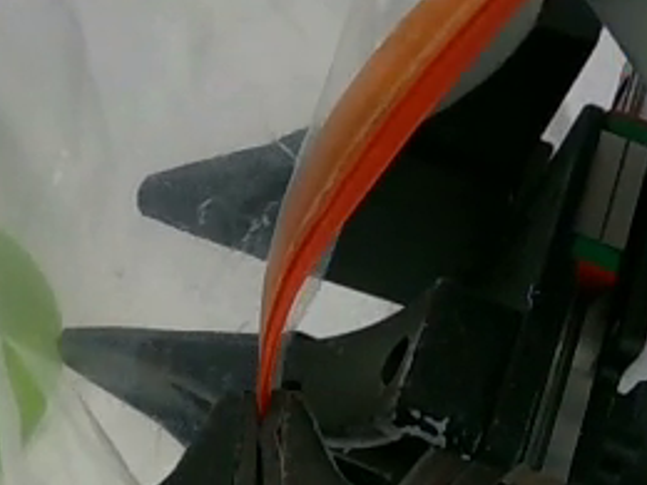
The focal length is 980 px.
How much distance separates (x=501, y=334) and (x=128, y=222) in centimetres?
22.7

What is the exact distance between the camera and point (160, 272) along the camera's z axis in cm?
35.2

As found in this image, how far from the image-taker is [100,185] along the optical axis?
0.341 meters

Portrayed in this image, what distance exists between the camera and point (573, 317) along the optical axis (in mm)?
148

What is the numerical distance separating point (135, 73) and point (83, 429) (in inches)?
5.03

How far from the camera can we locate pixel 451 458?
5.75 inches

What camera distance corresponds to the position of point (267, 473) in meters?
0.111

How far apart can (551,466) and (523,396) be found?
11 millimetres

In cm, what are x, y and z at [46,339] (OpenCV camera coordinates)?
(-9.4, 3.3, 32.1)

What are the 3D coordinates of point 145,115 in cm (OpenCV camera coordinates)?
(-6.5, -4.6, 35.1)

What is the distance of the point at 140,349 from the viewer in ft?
0.645

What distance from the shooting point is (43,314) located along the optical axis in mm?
322

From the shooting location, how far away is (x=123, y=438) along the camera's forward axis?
1.125 ft

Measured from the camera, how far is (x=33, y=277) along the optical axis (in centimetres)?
32.0

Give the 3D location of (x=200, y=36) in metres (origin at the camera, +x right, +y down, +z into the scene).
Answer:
(-0.047, -0.077, 0.367)

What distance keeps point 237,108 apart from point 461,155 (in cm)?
19.0

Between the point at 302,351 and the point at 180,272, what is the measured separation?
190 millimetres
